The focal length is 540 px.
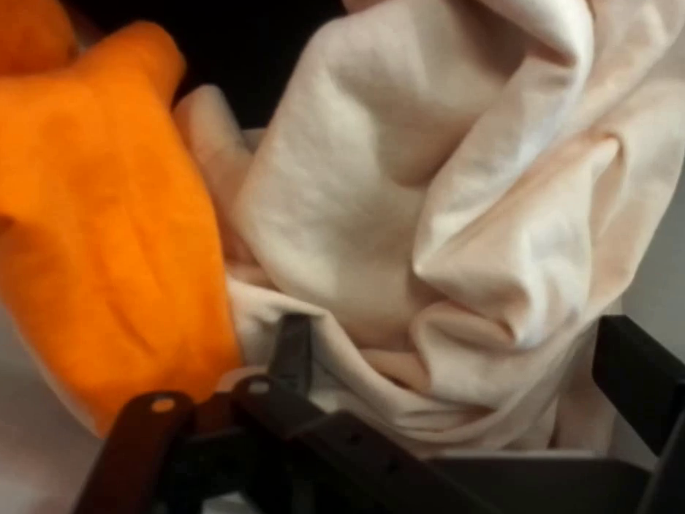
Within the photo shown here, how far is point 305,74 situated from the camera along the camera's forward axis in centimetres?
12.3

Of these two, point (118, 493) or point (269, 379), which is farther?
point (269, 379)

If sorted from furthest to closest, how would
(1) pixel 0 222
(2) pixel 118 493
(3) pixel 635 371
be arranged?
(3) pixel 635 371, (1) pixel 0 222, (2) pixel 118 493

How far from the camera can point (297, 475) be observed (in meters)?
0.095

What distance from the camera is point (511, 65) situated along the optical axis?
4.74 inches

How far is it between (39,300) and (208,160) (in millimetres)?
55

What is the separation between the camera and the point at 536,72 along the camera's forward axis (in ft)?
0.369

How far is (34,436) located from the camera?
0.159 metres

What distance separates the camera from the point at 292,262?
0.136 meters

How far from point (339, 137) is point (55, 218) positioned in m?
0.064

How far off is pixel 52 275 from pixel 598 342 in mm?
145

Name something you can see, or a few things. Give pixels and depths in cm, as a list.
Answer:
- crumpled peach cloth shirt [344, 205]: 13.3 cm

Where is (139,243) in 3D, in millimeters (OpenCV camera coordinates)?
(-46, -3, 123)

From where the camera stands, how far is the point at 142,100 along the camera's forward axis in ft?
0.401

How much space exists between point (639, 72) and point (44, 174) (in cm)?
13.1

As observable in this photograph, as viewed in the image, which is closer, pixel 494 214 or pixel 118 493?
pixel 118 493

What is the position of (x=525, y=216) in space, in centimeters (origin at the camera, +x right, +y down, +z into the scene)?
(4.1, -0.9, 11.9)

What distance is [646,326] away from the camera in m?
0.163
